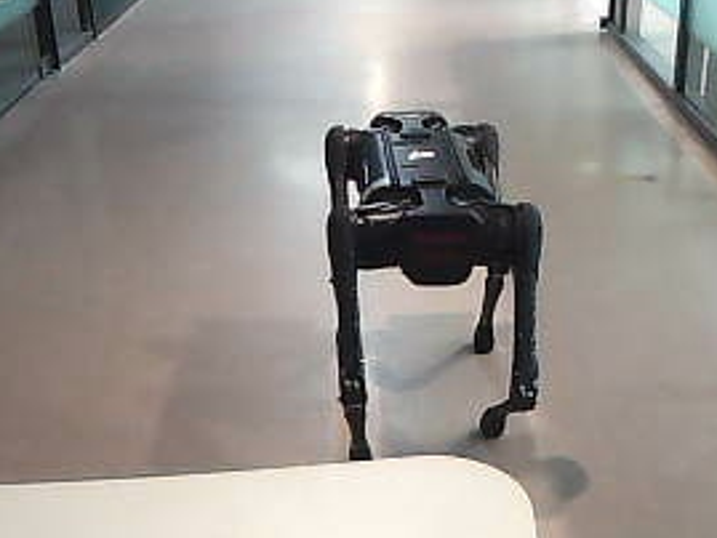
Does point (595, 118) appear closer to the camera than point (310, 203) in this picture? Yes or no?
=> no
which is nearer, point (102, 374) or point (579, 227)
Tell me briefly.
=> The nearer one is point (102, 374).
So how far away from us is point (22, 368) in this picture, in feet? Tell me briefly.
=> Its depth is about 7.8 feet.
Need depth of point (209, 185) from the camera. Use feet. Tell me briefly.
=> Close to 11.4 feet.
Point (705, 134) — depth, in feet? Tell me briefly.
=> 12.3 feet.
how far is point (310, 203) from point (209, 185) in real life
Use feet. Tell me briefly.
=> roughly 1.1 feet
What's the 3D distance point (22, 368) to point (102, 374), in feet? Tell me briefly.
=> ~0.5 feet
